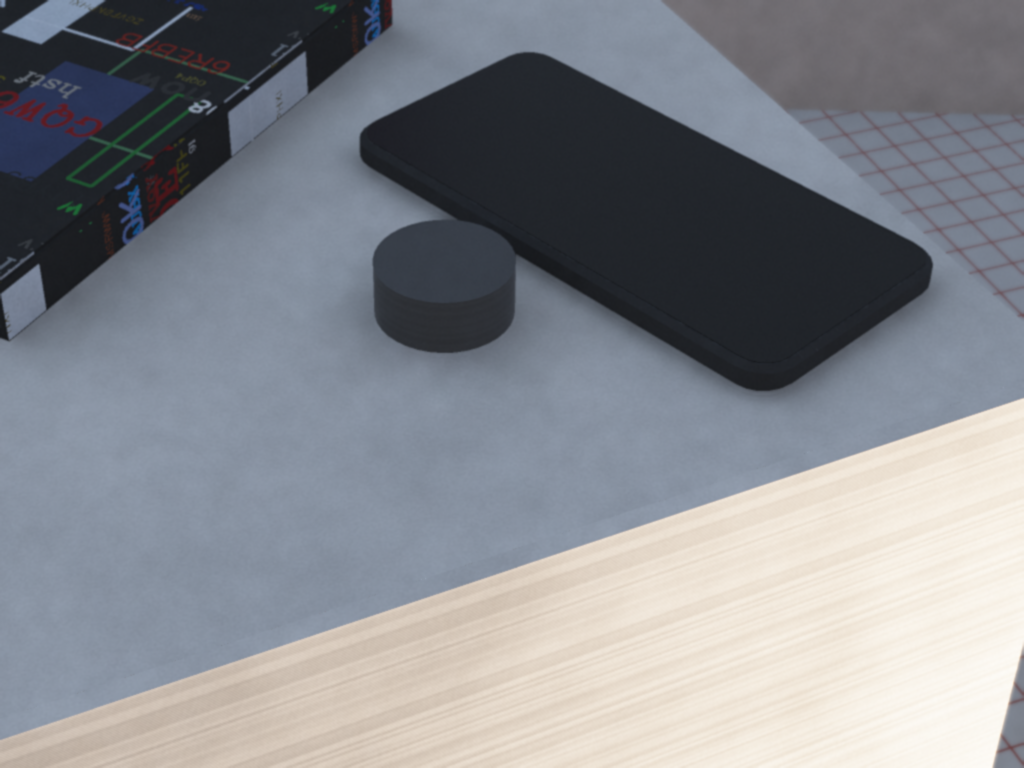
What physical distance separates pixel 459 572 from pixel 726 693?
3.80 inches

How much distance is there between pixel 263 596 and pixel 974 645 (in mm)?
205

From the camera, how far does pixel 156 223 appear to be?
527 millimetres

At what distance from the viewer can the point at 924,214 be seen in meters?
3.013

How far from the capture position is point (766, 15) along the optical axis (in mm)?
3135

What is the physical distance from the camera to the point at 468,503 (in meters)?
0.445

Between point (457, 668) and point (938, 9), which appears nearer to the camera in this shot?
point (457, 668)

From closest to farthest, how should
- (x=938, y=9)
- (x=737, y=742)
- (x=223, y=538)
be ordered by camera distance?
(x=223, y=538) < (x=737, y=742) < (x=938, y=9)

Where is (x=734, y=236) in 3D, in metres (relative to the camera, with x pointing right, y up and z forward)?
(0.056, 0.037, 0.513)

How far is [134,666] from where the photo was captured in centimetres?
40.6

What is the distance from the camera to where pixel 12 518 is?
439 mm

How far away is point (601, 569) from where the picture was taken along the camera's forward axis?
1.451 ft

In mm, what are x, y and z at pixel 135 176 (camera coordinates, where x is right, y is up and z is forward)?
(-96, 53, 514)

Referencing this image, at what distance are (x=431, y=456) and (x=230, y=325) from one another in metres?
0.069

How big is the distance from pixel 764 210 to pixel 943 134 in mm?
2758

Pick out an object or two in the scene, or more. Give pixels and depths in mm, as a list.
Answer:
- cap (444, 286): 482 mm

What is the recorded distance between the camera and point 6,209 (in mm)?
500

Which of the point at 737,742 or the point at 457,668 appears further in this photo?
the point at 737,742
